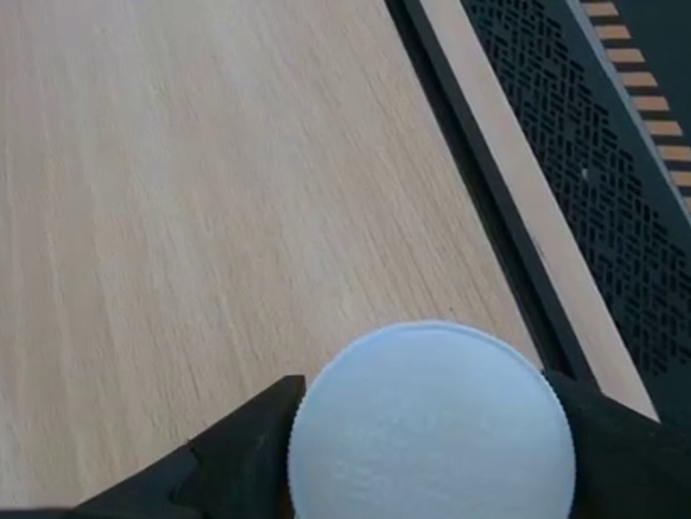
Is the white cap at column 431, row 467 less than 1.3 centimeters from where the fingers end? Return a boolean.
false

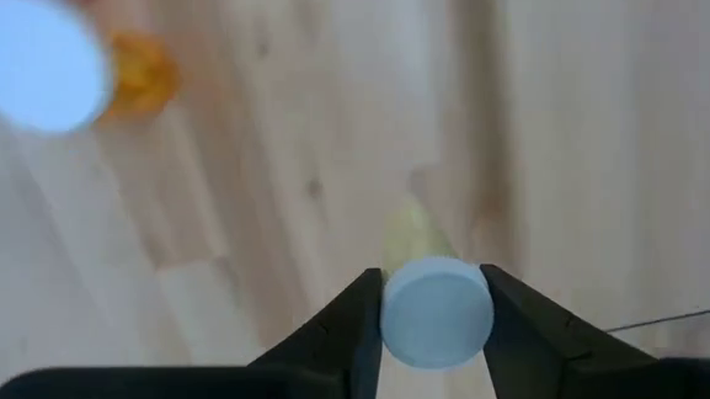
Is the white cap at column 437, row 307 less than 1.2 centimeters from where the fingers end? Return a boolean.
false

